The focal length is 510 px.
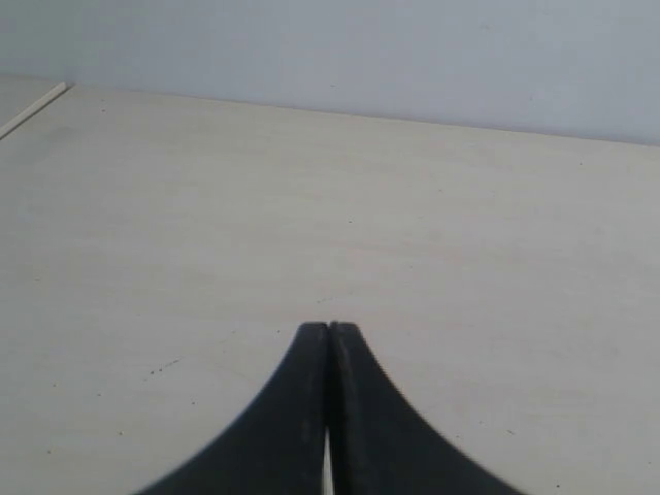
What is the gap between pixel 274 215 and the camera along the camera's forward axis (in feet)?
1.541

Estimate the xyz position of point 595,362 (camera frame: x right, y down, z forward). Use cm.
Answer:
(18.4, 9.5, 35.3)

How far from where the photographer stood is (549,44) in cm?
60.9

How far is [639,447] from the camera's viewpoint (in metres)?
0.303

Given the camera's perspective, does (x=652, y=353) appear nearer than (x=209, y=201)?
Yes

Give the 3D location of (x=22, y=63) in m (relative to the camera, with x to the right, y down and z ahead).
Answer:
(-0.397, -0.209, 0.666)

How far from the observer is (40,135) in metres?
0.562

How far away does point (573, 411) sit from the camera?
1.047 feet

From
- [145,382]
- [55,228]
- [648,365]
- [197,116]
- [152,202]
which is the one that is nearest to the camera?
[145,382]

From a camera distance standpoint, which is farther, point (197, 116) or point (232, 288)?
point (197, 116)

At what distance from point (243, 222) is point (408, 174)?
194 mm

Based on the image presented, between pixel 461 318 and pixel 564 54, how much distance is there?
0.406 meters

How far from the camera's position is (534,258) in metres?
0.443

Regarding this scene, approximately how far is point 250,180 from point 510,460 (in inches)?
13.40

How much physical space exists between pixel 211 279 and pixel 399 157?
0.281 metres

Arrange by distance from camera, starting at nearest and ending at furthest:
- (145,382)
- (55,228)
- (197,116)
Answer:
(145,382), (55,228), (197,116)

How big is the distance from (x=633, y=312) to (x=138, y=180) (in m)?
0.449

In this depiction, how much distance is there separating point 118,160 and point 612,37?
574 millimetres

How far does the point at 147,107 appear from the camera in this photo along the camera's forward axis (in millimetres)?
640

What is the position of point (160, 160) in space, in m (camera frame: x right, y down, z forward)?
(-0.176, -0.068, 0.536)

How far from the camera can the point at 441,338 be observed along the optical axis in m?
0.360

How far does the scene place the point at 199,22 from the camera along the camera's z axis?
0.618 meters

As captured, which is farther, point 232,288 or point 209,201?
point 209,201
